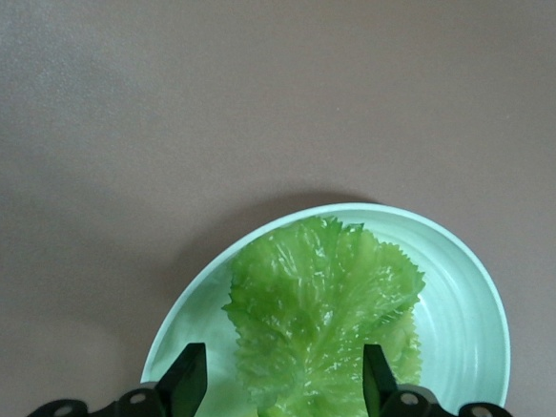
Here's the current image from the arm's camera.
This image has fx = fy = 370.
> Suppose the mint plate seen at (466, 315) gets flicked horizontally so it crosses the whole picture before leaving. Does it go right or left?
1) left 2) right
1) left
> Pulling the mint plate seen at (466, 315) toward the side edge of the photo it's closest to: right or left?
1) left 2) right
2) right
